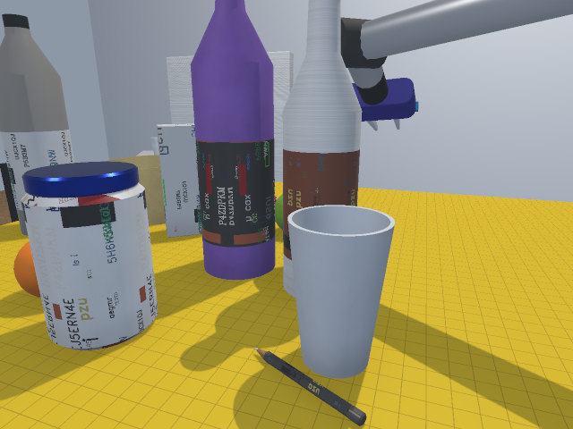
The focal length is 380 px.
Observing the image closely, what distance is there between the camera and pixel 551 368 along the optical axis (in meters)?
0.285

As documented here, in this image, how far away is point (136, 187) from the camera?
0.311m

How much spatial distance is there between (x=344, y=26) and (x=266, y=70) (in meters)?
0.107

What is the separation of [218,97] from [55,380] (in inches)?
10.87

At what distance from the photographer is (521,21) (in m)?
0.322

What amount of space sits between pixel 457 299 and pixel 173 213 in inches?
15.49

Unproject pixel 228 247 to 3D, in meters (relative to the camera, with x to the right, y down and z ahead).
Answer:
(-0.064, 0.036, 0.419)

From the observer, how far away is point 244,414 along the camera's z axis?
0.799 ft

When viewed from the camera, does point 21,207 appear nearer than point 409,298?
No

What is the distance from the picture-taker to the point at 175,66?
220.7 cm

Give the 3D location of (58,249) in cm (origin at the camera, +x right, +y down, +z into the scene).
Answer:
(-16.7, 2.6, 27.6)

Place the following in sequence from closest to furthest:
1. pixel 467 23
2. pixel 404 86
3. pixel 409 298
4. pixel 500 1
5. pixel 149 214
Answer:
pixel 500 1
pixel 467 23
pixel 409 298
pixel 404 86
pixel 149 214

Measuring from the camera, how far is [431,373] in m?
0.281

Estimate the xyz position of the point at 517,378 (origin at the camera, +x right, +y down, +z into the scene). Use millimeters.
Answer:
(168, 120, 275)

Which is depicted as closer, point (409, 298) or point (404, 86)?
point (409, 298)

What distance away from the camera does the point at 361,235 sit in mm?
234

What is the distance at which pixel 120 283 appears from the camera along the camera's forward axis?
29.9 cm

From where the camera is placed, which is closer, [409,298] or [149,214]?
[409,298]

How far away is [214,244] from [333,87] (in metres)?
0.212

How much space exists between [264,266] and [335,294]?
20.0 centimetres

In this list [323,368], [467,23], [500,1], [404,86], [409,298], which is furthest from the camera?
[404,86]

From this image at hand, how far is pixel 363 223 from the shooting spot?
296 millimetres

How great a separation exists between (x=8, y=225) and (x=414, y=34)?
667mm
